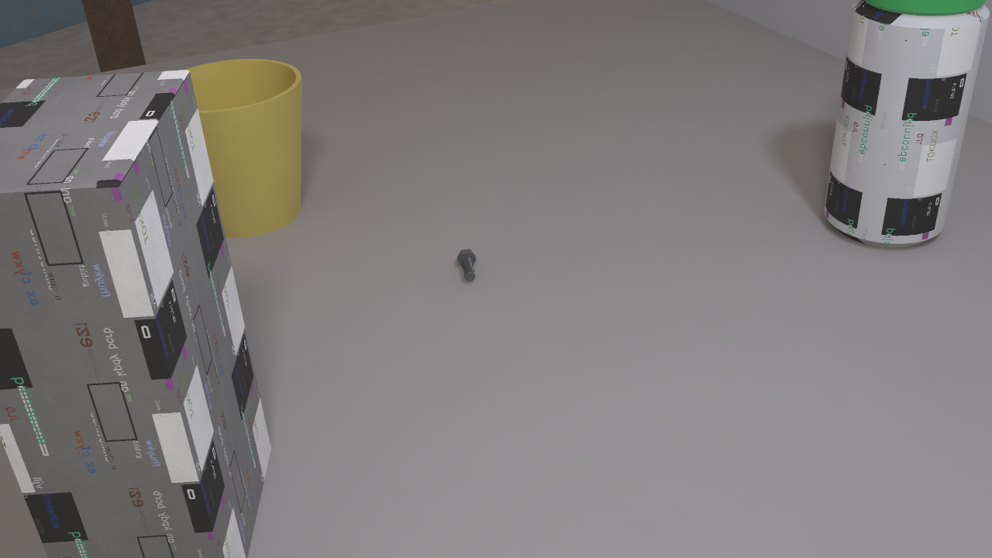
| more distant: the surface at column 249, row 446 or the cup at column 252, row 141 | The cup at column 252, row 141 |
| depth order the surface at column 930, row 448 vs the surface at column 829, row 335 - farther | The surface at column 829, row 335 |
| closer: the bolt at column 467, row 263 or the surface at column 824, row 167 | The bolt at column 467, row 263 |
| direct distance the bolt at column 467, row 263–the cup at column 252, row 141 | 14.5 cm |
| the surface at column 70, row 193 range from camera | 27.8 cm |
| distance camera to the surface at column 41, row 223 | 28.2 cm |
